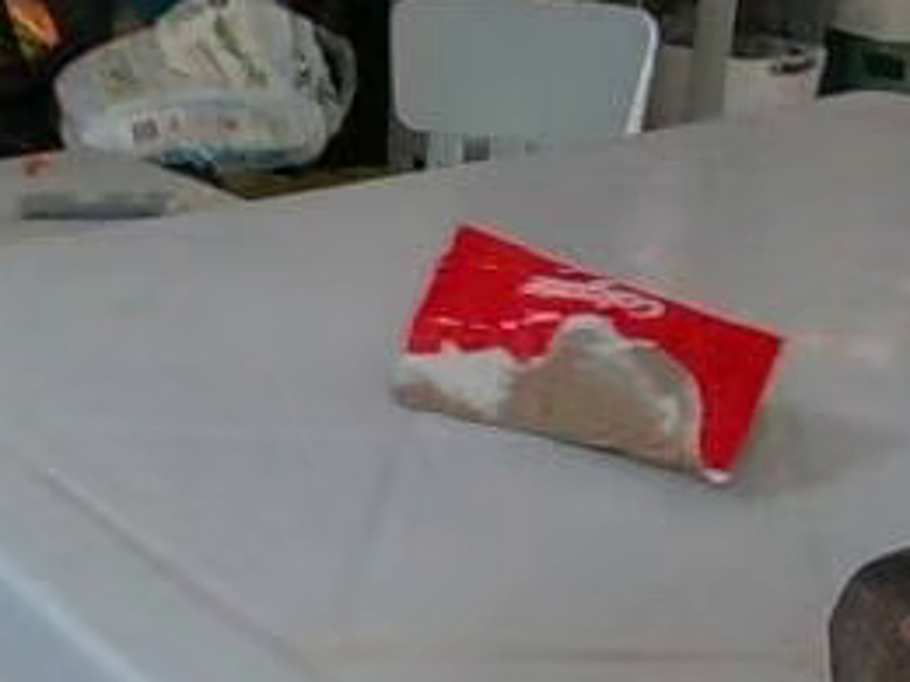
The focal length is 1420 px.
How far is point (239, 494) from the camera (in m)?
0.381
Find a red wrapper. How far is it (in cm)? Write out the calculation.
Pixel: (526, 341)
Edges: (421, 308), (751, 425)
Apparent size = √((751 - 421)² + (425 - 308)²) = 350 px
True size ≈ 10.5 cm
Distance = focal length × true size / apparent size = 1420 × 10.5 / 350 = 42.6 cm
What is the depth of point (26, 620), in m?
0.339
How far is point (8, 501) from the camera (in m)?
0.377
